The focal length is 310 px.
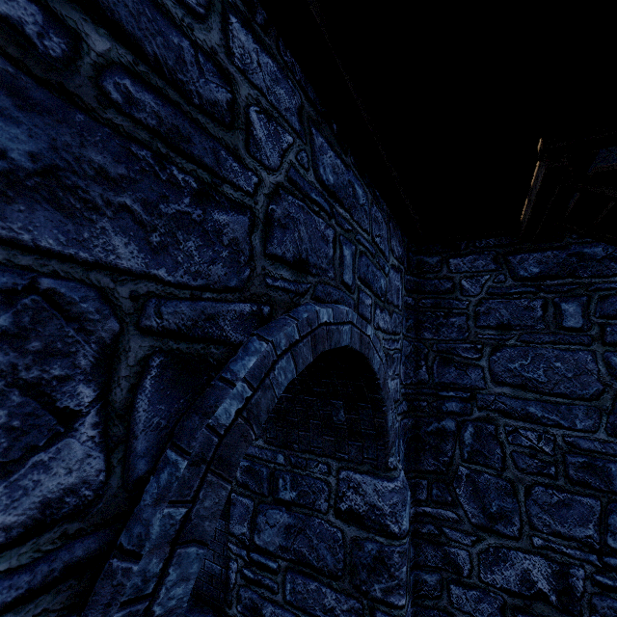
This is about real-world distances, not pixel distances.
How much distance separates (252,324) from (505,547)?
4.93m

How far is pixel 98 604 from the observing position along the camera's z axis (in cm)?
85

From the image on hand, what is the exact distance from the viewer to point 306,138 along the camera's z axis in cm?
201

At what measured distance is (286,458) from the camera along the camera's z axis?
3.99m

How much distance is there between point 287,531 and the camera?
3.85 m

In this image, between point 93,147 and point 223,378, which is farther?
point 223,378

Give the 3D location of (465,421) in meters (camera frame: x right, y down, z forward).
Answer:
(2.28, 1.65, 4.48)

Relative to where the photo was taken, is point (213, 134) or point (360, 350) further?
point (360, 350)

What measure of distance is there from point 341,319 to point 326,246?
0.55 meters

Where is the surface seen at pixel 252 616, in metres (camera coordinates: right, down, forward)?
(-0.72, 3.93, 3.94)

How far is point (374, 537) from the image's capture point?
336 cm

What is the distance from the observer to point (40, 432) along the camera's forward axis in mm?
781

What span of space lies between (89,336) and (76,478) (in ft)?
1.28

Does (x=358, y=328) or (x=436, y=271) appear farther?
(x=436, y=271)

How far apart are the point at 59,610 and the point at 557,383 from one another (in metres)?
5.08

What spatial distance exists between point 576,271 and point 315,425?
3.99 meters

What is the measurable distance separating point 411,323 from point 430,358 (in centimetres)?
62

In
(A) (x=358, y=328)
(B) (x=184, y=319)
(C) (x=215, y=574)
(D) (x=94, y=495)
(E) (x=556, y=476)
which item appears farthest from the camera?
(C) (x=215, y=574)

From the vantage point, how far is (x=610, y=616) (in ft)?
11.6

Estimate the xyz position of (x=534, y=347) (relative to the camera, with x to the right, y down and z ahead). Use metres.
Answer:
(3.08, 0.53, 4.20)

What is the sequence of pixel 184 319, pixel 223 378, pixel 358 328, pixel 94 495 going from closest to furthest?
pixel 94 495, pixel 184 319, pixel 223 378, pixel 358 328

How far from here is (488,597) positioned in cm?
409

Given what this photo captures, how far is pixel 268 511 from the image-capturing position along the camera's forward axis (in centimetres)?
402
